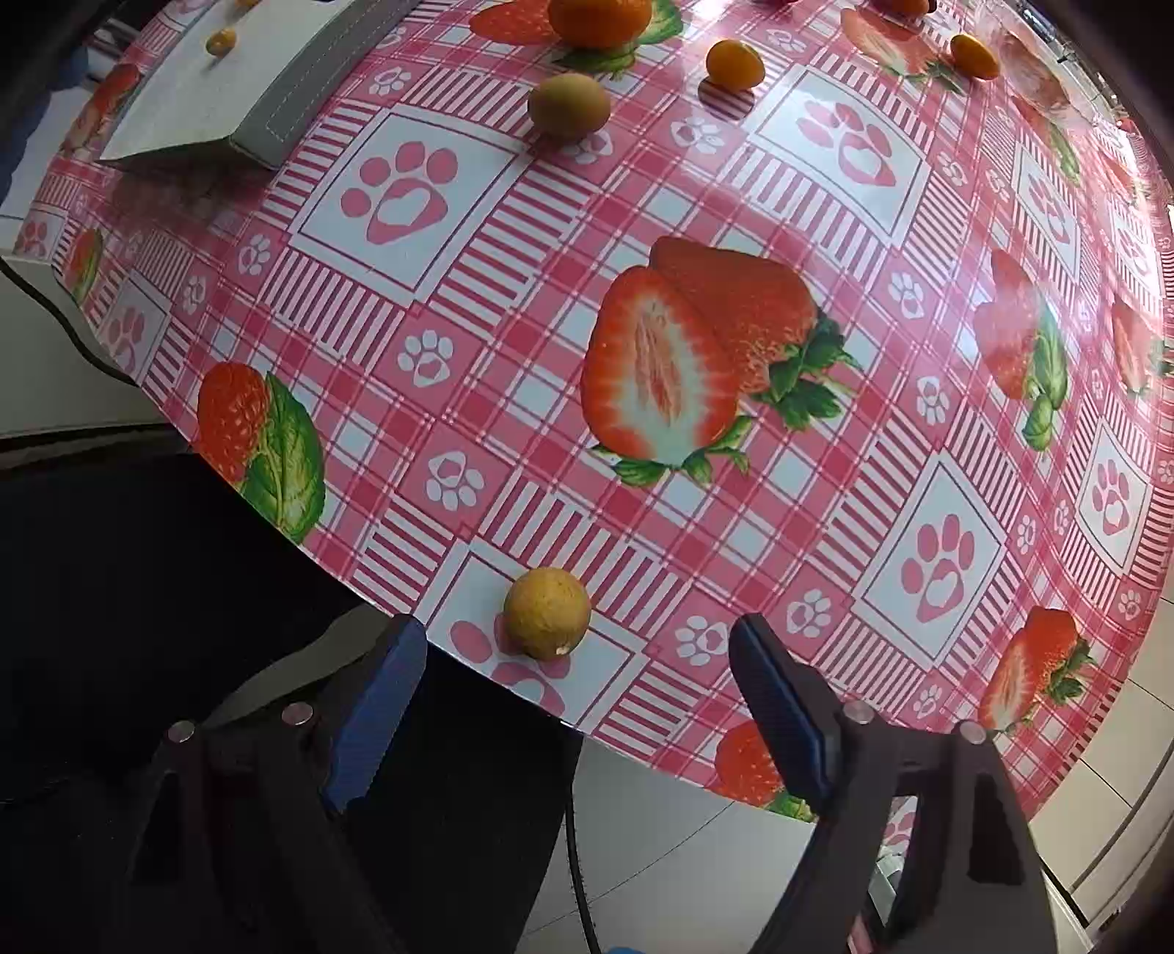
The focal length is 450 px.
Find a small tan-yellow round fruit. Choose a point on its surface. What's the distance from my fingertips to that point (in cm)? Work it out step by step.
Where the fingertips would meet: at (579, 624), depth ≈ 12.9 cm
Small tan-yellow round fruit: at (548, 604), depth ≈ 14.8 cm
Ahead = object depth - fingertip depth = 14.8 - 12.9 = 1.9 cm
Right of the fingertips ≈ -1.0 cm
Down from the fingertips ≈ -0.2 cm
Straight-line distance = √(ahead² + right² + down²) = √(1.9² + (-1.0)² + (-0.2)²) = 2.2 cm
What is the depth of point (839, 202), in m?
0.135
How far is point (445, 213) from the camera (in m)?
0.146
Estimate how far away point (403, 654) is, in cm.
9.4
